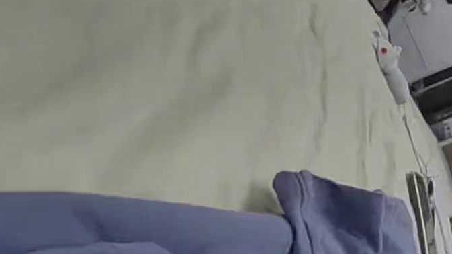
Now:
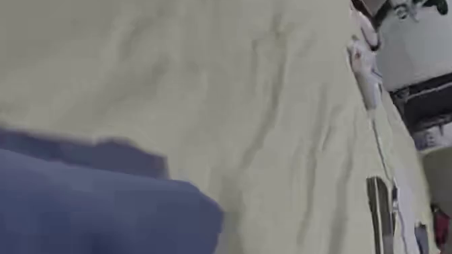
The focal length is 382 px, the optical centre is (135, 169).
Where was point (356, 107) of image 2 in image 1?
[389, 103]
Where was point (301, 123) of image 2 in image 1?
[347, 124]
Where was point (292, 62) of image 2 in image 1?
[331, 63]
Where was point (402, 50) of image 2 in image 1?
[413, 43]
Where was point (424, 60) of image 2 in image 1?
[435, 51]
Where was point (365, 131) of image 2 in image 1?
[399, 127]
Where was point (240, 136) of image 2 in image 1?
[300, 140]
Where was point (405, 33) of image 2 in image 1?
[415, 26]
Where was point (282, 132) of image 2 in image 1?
[333, 133]
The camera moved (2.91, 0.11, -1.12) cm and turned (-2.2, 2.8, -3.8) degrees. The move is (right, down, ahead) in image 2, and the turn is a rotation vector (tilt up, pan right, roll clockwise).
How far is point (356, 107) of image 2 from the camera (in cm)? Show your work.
Same point in image 1: (389, 103)
Lens distortion: too large to triangulate
Depth ≈ 55.5 cm
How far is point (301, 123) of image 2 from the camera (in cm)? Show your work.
Same point in image 1: (347, 124)
Lens distortion: too large to triangulate
Depth ≈ 35.9 cm
